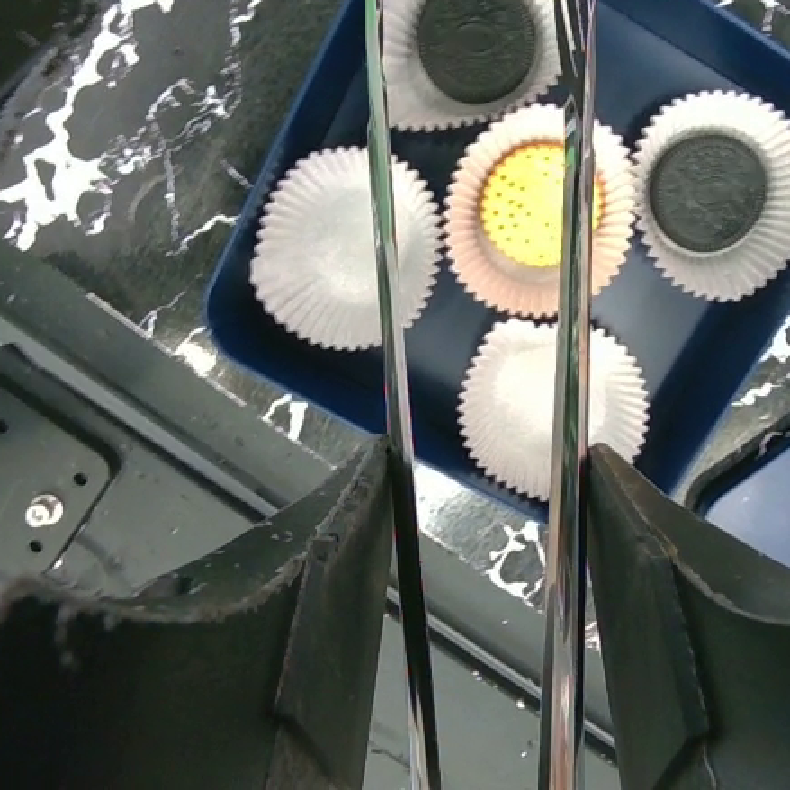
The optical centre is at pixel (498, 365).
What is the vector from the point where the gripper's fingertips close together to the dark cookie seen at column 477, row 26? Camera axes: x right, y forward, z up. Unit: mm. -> (-6, 117, 148)
